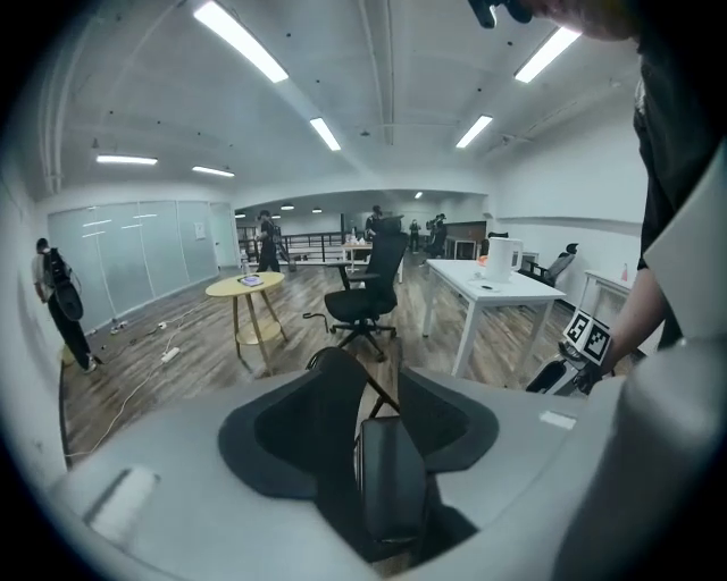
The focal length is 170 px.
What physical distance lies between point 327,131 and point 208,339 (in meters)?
3.614

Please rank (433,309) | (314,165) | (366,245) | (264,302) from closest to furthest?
1. (433,309)
2. (264,302)
3. (366,245)
4. (314,165)

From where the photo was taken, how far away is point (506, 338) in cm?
141.9

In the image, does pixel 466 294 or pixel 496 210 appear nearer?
pixel 466 294

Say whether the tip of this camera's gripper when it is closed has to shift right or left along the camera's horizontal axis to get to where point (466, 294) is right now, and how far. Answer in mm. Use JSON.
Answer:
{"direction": "right", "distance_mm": 504}

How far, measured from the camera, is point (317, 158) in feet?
12.619

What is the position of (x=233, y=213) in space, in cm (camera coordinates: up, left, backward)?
(245.1, 433.1, -472.5)

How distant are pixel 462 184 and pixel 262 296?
17.192 ft

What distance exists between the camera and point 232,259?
5.269 metres

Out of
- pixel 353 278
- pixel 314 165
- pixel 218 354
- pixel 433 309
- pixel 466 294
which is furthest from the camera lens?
pixel 314 165

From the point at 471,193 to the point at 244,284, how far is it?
216.04 inches

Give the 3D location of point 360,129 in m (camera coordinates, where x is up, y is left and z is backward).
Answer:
(3.688, 0.033, -3.195)

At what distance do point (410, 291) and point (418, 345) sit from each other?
1.511 m

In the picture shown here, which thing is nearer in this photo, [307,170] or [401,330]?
[401,330]

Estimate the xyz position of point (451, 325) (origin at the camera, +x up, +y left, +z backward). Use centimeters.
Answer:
(-44.4, -102.3, -180.6)

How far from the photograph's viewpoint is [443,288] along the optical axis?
2935 mm

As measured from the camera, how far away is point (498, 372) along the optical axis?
41.63 inches

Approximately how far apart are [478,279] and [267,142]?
18.087 feet

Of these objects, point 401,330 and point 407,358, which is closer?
point 407,358

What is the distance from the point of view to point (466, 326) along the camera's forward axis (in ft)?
2.549

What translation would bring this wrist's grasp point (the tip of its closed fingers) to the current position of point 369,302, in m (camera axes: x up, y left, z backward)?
(-0.069, -0.050, -1.187)

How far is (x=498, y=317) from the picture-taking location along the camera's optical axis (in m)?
1.830

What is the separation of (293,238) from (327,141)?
11.039 feet

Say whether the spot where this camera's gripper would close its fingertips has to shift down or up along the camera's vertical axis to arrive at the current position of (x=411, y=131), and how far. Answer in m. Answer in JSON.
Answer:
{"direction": "up", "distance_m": 3.762}

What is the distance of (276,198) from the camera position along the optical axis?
4503 millimetres

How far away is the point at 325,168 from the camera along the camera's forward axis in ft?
13.216

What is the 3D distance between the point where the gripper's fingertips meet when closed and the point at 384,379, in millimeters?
1255
